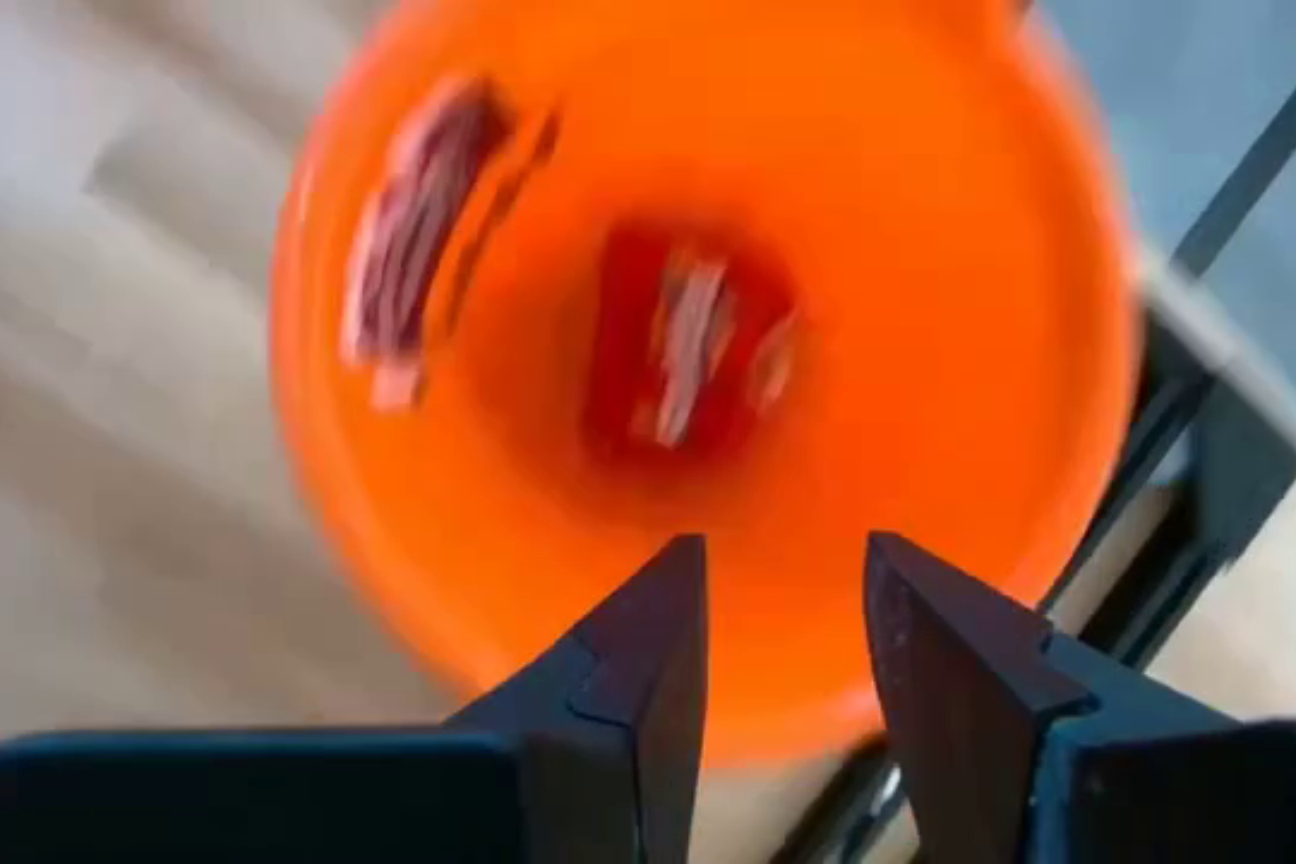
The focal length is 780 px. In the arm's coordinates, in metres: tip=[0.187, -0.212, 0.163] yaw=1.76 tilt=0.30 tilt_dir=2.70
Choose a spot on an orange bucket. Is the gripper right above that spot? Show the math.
Orange bucket: pixel (973, 289)
Where the gripper would land: (674, 433)
Gap right in the image ≈ 0.066 m
Gap up in the image ≈ 0.043 m
Image right, in the arm's axes = (cos(yaw), sin(yaw)) = (cos(1.76), sin(1.76)) = (-0.188, 0.982)
Image up, in the arm's axes = (-sin(yaw), cos(yaw)) = (-0.982, -0.188)
Move = gap right × image right + gap up × image up = 0.066 × (-0.188, 0.982) + 0.043 × (-0.982, -0.188) = (-0.055, 0.057) m
New position = tip + move = (0.187, -0.212) + (-0.055, 0.057) = (0.132, -0.155) m
Length of the move = √((-0.055)² + 0.057²) = 0.079 m
Lined up (within 0.02 m)? 0.079 ≥ 0.02, so no
